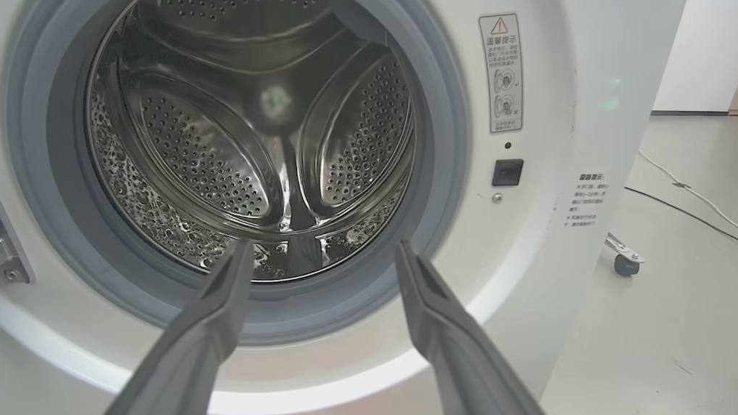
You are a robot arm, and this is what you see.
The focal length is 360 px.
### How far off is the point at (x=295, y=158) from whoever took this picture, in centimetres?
It's roughly 63.0 cm from the lens.

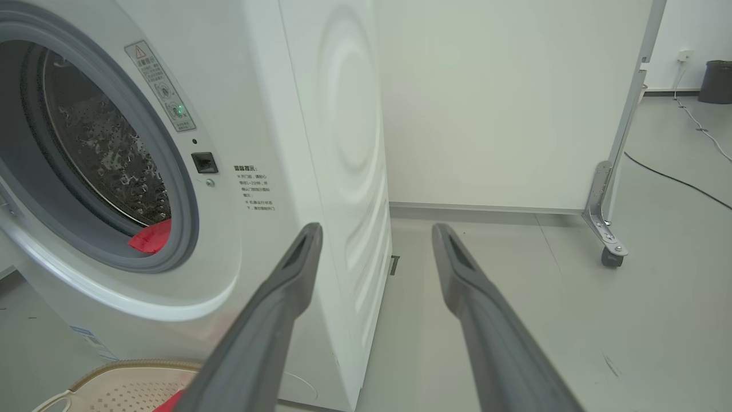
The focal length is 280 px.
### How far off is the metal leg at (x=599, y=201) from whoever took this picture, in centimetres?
It's roughly 81.3 cm from the lens.

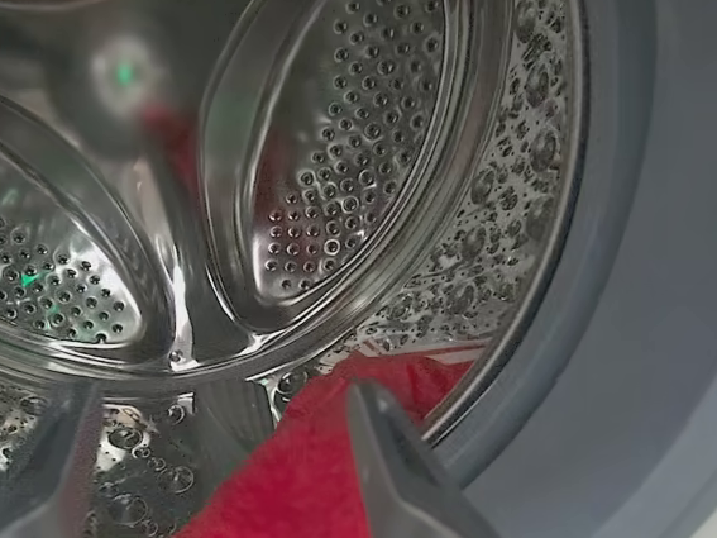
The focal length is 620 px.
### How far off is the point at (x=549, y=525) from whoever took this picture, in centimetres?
It's roughly 15.9 cm from the lens.

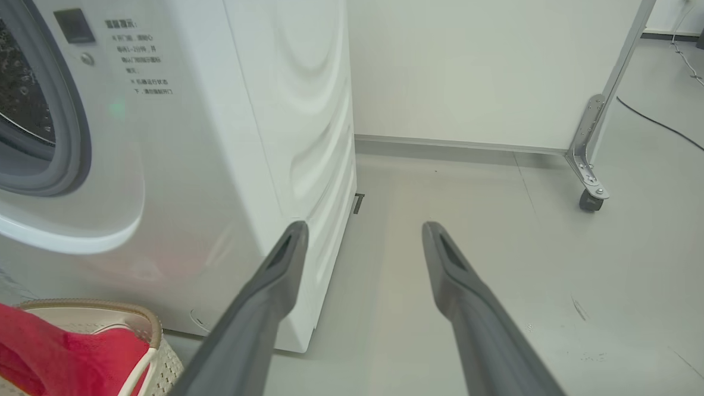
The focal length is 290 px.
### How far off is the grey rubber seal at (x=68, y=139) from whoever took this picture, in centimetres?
It's roughly 26.7 cm from the lens.

